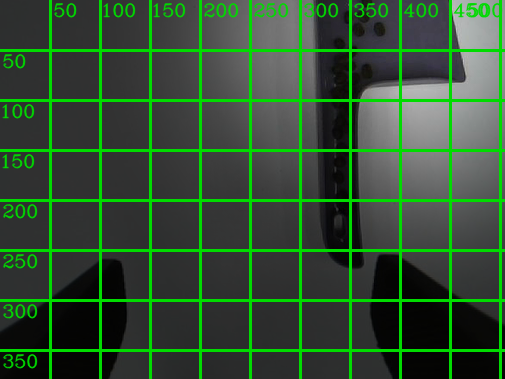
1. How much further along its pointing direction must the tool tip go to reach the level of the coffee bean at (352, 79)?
23.8 cm
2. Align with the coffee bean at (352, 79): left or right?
Right
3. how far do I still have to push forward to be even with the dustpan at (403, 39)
25.5 cm
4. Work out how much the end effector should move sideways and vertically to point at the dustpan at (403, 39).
12.9 cm to the right / 5.3 cm up
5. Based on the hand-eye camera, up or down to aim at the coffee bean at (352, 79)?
Up
